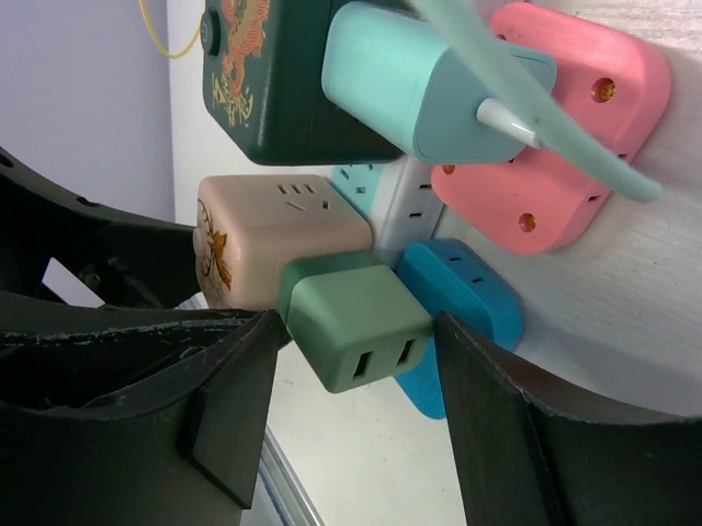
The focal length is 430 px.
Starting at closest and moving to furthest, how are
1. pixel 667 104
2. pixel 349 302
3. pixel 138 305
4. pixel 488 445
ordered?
pixel 488 445
pixel 667 104
pixel 349 302
pixel 138 305

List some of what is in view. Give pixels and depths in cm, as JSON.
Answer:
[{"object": "pink adapter", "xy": [573, 90], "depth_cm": 11.4}, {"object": "green USB plug", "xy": [357, 318], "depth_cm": 14.1}, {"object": "blue adapter", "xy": [461, 295], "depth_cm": 15.6}]

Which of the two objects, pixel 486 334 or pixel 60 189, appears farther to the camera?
pixel 60 189

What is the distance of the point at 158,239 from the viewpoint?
19.7 centimetres

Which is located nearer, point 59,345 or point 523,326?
point 59,345

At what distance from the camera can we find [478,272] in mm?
162

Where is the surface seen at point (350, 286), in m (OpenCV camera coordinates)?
(-0.003, 0.006, 0.153)

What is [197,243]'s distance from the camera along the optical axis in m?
0.185

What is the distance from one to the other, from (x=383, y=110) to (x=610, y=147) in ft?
0.195

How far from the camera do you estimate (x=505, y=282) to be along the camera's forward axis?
0.540 ft

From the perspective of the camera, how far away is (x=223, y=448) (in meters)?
0.091

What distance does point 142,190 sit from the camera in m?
0.637

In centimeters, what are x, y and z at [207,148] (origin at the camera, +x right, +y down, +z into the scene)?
(-16.5, -13.2, 46.6)

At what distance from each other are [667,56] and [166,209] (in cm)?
67.7

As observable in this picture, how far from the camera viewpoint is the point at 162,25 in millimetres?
549

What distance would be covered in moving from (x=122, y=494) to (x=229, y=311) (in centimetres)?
10.2

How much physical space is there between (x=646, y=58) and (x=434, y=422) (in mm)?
168

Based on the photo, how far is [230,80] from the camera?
13.0 centimetres
